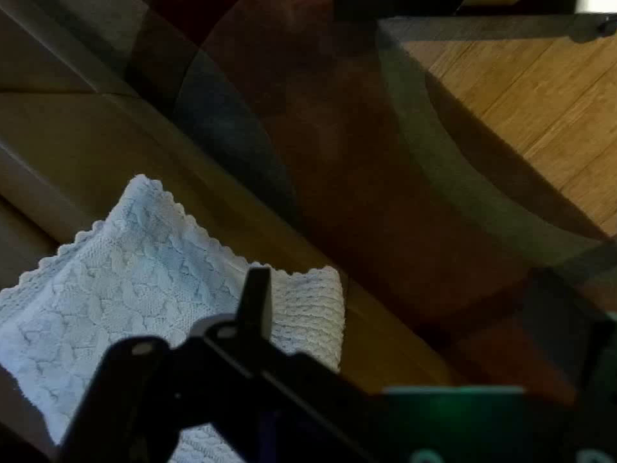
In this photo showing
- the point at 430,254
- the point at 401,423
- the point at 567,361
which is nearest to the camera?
the point at 401,423

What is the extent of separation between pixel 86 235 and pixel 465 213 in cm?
97.2

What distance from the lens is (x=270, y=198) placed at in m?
1.338

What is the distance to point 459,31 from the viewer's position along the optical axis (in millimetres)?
1122

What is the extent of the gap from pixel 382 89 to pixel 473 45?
234 millimetres

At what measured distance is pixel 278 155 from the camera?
4.254 ft

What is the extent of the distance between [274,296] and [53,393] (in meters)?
0.300

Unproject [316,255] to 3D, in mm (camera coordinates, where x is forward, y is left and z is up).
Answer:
(1095, -19, -56)

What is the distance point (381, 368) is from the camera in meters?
0.829

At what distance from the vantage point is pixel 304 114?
1.252m

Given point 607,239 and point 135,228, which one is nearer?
point 135,228

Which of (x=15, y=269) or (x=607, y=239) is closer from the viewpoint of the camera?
(x=15, y=269)

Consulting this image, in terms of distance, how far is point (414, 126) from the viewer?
120.8 centimetres

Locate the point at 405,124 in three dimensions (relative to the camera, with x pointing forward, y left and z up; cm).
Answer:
(121.0, -25.0, 27.5)

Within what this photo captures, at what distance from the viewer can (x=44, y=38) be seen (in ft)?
3.088

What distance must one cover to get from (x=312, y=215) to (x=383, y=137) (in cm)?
28.7

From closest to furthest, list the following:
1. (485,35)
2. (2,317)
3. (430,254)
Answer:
(2,317) < (485,35) < (430,254)

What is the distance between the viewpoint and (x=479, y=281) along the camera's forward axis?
4.279 ft

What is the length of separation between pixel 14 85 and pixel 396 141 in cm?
84.6

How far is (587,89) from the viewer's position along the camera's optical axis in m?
1.101

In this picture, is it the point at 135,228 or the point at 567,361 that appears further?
the point at 135,228

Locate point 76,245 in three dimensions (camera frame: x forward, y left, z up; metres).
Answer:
(0.558, 0.274, -0.017)

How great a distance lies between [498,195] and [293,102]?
23.12 inches
